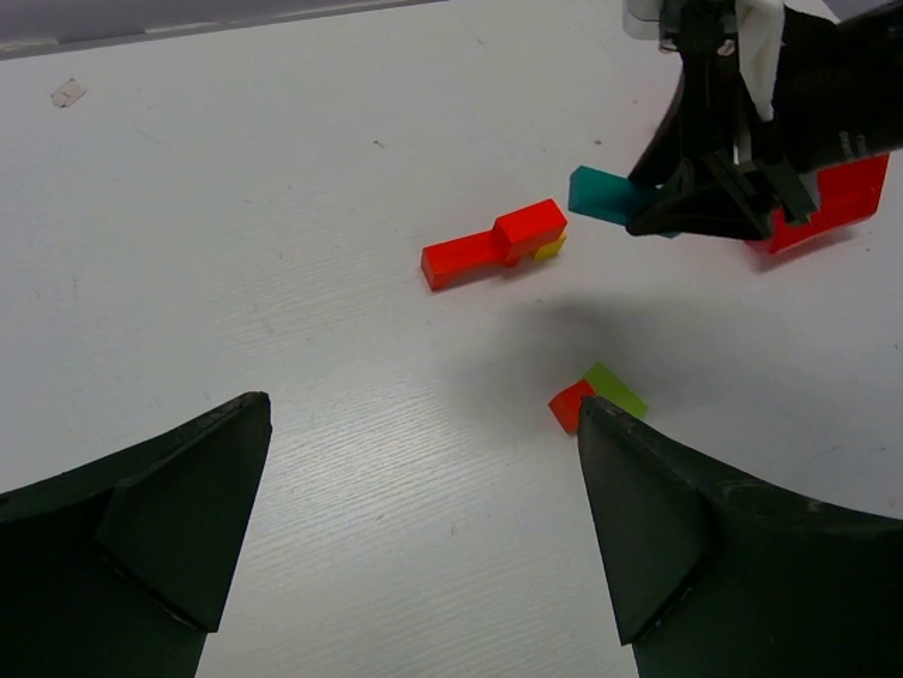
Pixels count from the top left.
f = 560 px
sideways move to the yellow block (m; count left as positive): -0.095
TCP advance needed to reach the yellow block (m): 0.263
